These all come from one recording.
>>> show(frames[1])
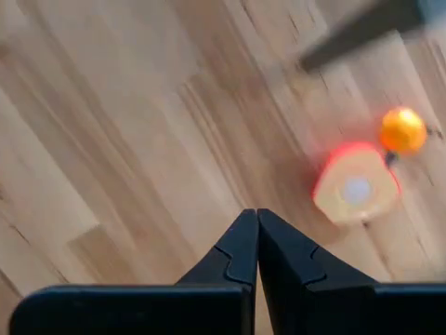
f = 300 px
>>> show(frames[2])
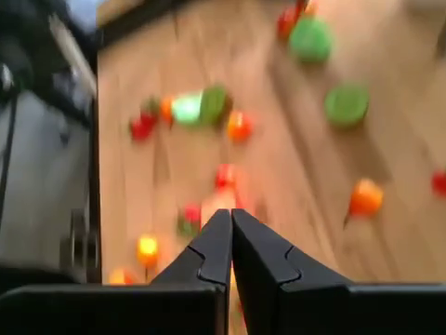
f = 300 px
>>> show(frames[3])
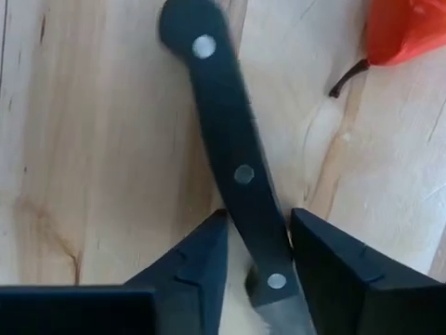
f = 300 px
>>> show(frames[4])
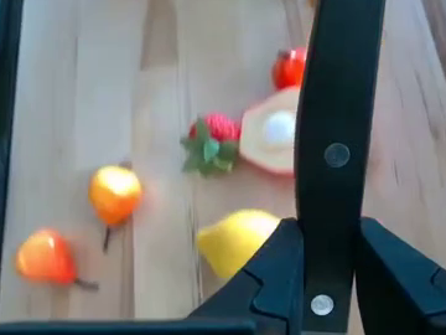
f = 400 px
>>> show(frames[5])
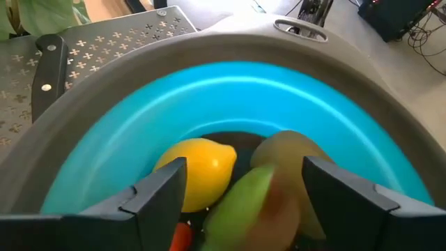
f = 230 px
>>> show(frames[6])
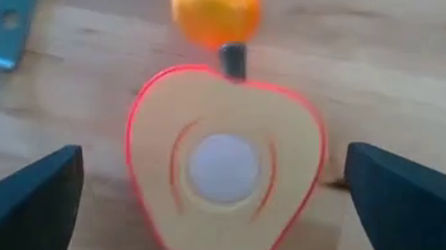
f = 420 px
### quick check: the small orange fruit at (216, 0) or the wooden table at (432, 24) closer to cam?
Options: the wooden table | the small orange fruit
the small orange fruit

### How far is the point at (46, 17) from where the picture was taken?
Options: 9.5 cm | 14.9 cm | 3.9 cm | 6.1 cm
14.9 cm

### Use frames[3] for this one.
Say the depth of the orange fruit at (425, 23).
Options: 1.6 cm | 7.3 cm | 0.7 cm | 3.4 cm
7.3 cm

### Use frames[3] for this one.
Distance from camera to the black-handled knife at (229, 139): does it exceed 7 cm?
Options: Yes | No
Yes

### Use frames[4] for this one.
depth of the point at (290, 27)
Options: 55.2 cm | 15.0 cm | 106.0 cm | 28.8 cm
28.8 cm

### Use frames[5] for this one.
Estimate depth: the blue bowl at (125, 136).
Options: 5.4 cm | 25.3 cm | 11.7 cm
11.7 cm

